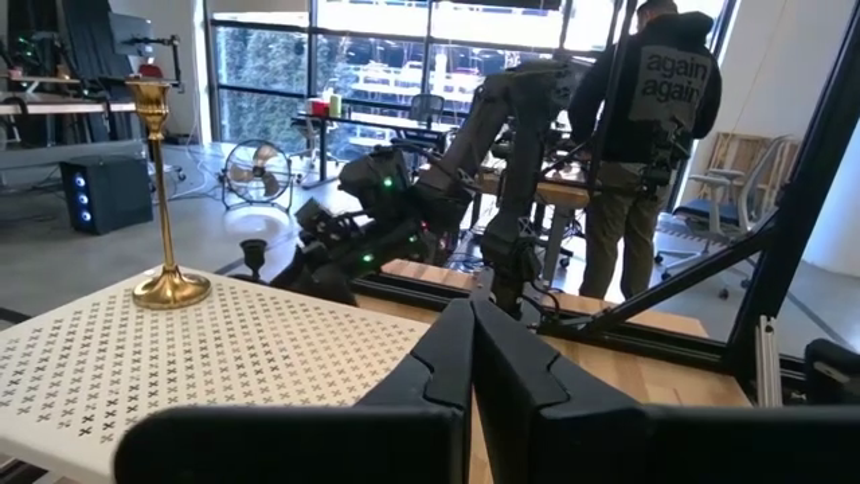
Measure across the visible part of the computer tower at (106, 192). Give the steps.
Real size ≈ 55.8 cm
Endpoints: (102, 157), (112, 229)
Size in pixels = sqrt((112 - 102)^2 + (229 - 157)^2) = 73 px
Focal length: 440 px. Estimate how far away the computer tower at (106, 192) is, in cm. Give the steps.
Distance from the camera = focal length * real size / size in pixels = 440 * 55.8 / 73 = 336.3 cm
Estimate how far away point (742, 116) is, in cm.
365.5
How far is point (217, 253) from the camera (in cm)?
311.0
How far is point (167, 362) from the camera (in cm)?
34.0
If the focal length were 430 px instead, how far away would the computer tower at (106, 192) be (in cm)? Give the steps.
Distance from the camera = focal length * real size / size in pixels = 430 * 55.8 / 73 = 328.7 cm
